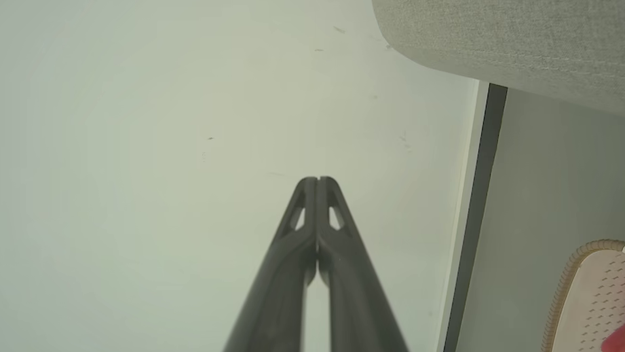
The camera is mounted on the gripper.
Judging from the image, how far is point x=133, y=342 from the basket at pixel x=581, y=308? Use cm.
94 centimeters

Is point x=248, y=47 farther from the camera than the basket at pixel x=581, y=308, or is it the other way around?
Point x=248, y=47

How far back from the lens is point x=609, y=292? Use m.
0.37 meters

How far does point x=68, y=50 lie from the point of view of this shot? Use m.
0.54 meters

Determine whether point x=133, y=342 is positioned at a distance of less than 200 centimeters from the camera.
Yes

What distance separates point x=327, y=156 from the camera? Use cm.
66 centimeters

